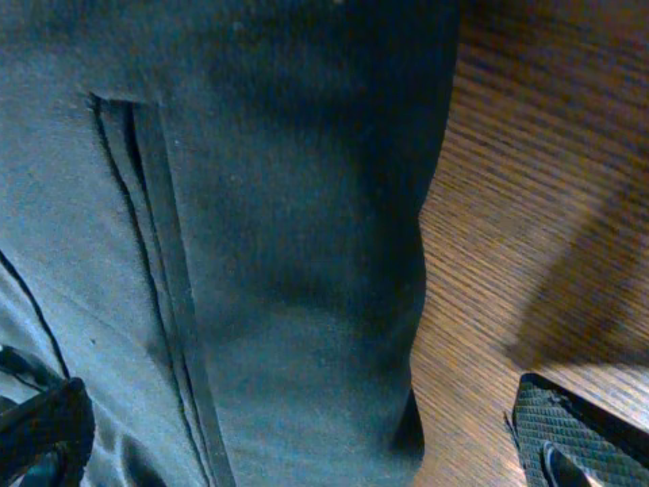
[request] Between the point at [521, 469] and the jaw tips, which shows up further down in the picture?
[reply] In the picture, the point at [521, 469] appears further down.
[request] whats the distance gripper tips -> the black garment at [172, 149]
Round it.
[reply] I'd put it at 6 cm.
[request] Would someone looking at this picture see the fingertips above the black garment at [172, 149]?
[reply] No.
